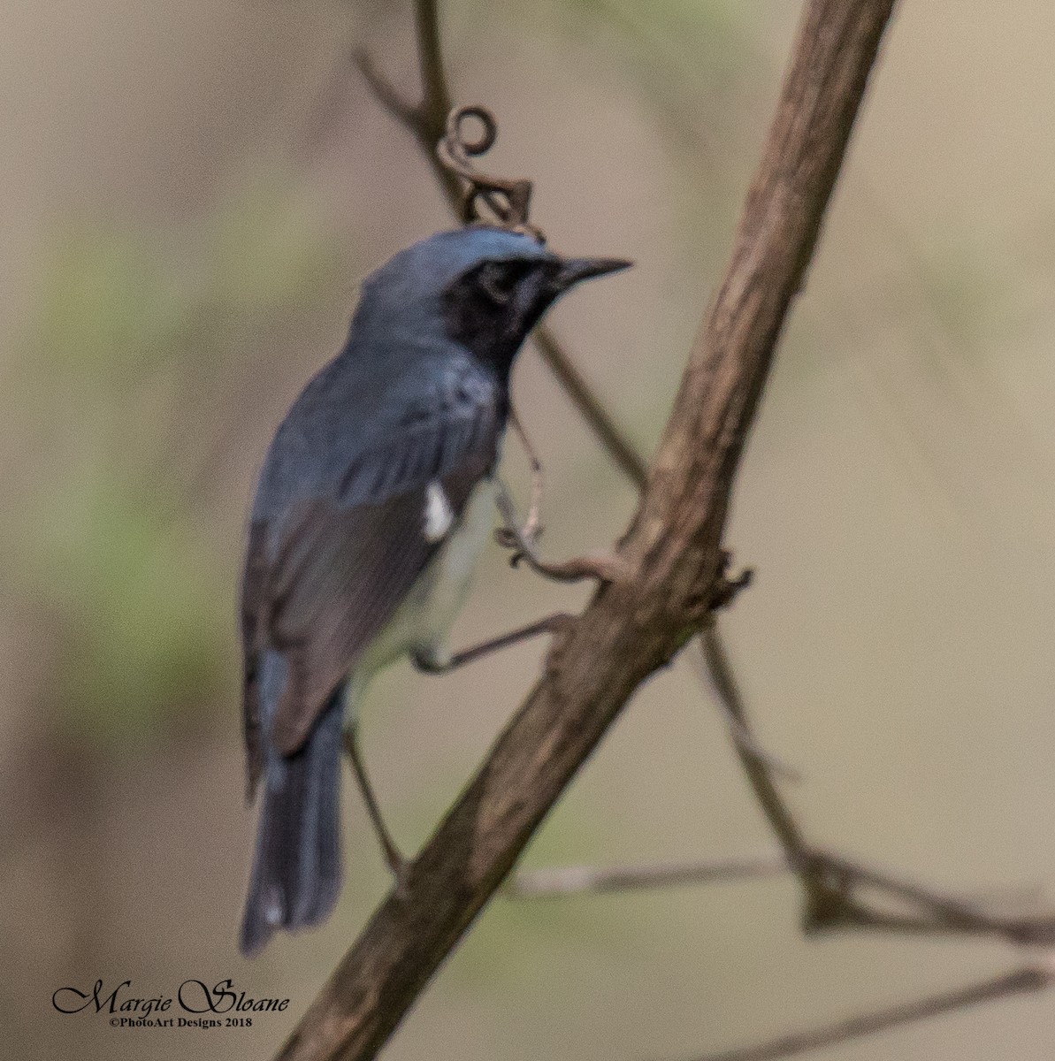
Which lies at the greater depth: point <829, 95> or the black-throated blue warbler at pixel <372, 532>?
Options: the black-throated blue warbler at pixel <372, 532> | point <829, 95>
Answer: the black-throated blue warbler at pixel <372, 532>
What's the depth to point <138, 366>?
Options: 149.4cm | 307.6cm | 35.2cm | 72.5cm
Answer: 35.2cm
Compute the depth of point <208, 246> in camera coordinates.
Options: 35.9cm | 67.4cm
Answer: 35.9cm
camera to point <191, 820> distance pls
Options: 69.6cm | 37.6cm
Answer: 37.6cm
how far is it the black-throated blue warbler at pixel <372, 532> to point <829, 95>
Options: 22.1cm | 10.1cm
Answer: 10.1cm
